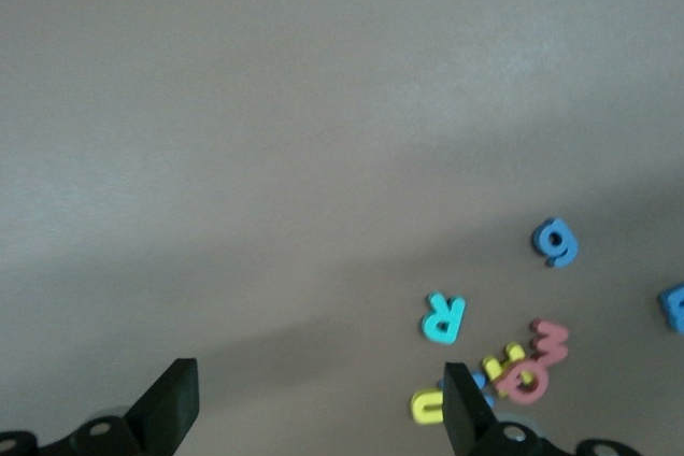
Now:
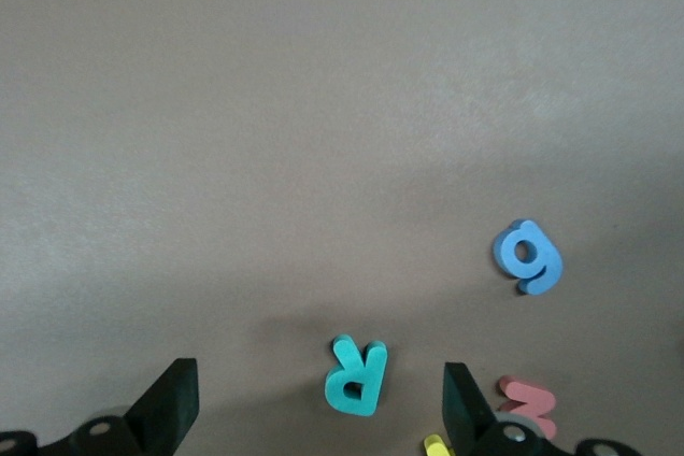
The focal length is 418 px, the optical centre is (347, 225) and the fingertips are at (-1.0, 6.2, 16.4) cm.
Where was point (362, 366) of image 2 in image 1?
[448, 311]
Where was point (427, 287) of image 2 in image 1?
[489, 261]
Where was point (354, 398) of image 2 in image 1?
[442, 332]
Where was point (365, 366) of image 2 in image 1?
[450, 311]
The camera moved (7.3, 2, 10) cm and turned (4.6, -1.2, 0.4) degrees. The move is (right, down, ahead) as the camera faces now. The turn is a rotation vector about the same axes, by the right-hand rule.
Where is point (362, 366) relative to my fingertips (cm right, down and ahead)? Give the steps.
Match in image 1: (448, 311)
Lens distortion: small
Corrected for the turn = (448, 311) rotated by (-4.6, 1.2, -0.4) degrees = (460, 346)
Disparity in x = 460 - 362 = 98 px
Pixels from centre = 460 - 347 = 113 px
Depth = (focal length · move right - pixels from centre · move ahead) / disparity = (418 · 7.3 - 113 · 10) / 98 = (3051.4 - 1130) / 98 = 1921.4 / 98 = 19.6 cm
Right of the camera = (x - centre x) · depth / focal length = (362 - 347) · 19.6 / 418 = 0.7 cm
Down from the camera = (y - centre y) · depth / focal length = (366 - 225) · 19.6 / 418 = 6.6 cm
From the fingertips = (right, down, depth) - fingertips = (0.7, 6.6, 19.6) - (-1.0, 6.2, 16.4) = (1.7, 0.4, 3.2) cm
Between the fingers? no
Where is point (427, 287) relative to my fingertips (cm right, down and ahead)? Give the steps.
Match in image 1: (489, 261)
Lens distortion: small
Corrected for the turn = (489, 261) rotated by (-4.6, 1.2, -0.4) degrees = (501, 294)
Disparity in x = 501 - 427 = 74 px
Pixels from centre = 501 - 347 = 154 px
Depth = (focal length · move right - pixels from centre · move ahead) / disparity = (418 · 7.3 - 154 · 10) / 74 = (3051.4 - 1540) / 74 = 1511.4 / 74 = 20.4 cm
Right of the camera = (x - centre x) · depth / focal length = (427 - 347) · 20.4 / 418 = 3.9 cm
Down from the camera = (y - centre y) · depth / focal length = (287 - 225) · 20.4 / 418 = 3.0 cm
From the fingertips = (right, down, depth) - fingertips = (3.9, 3.0, 20.4) - (-1.0, 6.2, 16.4) = (4.9, -3.2, 4.0) cm
Between the fingers? no
